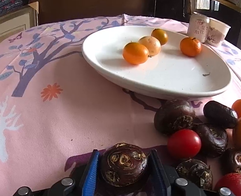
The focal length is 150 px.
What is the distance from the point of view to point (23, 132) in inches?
5.54

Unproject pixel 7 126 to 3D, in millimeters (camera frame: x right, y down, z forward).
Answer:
(-141, 30, 144)

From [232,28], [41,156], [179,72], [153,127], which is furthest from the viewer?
[232,28]

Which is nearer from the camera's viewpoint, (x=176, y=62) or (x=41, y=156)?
(x=41, y=156)

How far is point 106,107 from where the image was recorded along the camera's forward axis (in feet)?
0.56

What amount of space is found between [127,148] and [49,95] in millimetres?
135

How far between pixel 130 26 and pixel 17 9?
1.03 meters

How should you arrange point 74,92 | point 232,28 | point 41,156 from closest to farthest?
1. point 41,156
2. point 74,92
3. point 232,28

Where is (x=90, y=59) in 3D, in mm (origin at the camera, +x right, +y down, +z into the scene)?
(-37, -48, 180)

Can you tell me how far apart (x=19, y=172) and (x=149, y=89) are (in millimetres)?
155

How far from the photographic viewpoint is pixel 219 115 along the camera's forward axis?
134 millimetres

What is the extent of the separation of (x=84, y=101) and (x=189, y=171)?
138 mm

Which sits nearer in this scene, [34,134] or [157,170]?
[157,170]

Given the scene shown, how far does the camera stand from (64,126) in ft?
0.49

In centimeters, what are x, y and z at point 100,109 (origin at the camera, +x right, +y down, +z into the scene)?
(-2.3, 1.3, 16.9)

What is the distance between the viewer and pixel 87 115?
16.1 centimetres

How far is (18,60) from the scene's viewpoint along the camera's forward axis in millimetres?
269

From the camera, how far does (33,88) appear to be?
0.20 metres

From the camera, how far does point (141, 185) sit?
0.310ft

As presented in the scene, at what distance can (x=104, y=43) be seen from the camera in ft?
0.89

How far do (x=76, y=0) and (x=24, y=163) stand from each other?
1.12m

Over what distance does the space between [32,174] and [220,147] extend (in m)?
0.18

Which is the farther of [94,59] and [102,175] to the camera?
[94,59]
